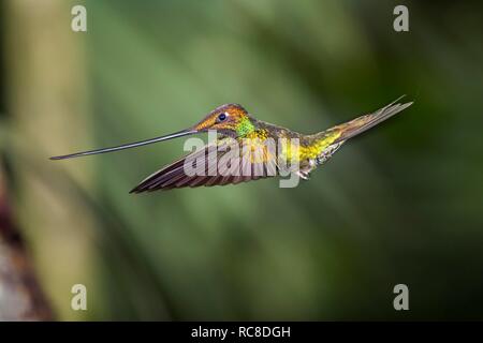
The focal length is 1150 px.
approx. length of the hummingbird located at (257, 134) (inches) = 8
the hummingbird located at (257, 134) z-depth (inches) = 26
